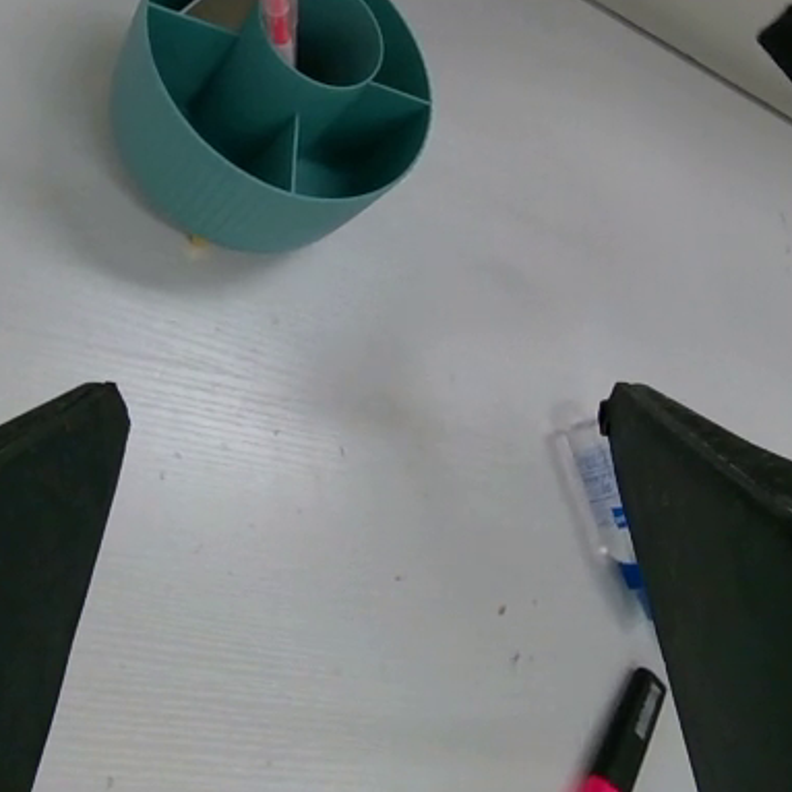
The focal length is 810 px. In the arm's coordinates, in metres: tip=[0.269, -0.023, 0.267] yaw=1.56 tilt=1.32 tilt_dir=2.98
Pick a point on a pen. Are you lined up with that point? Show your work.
Pen: at (623, 753)
Spot straight below the gripper: (88, 541)
Gap right in the picture ≈ 0.302 m
Gap up in the picture ≈ -0.102 m
Picture right, in the arm's axes = (cos(yaw), sin(yaw)) = (cos(1.56), sin(1.56)) = (0.011, 1.000)
Picture up, in the arm's axes = (-sin(yaw), cos(yaw)) = (-1.000, 0.011)
Move = gap right × picture right + gap up × picture up = 0.302 × (0.011, 1.000) + (-0.102) × (-1.000, 0.011) = (0.105, 0.301) m
Target = tip + move = (0.269, -0.023) + (0.105, 0.301) = (0.374, 0.278) m
Length of the move = √(0.105² + 0.301²) = 0.319 m
Lined up (within 0.02 m)? 0.319 ≥ 0.02, so no
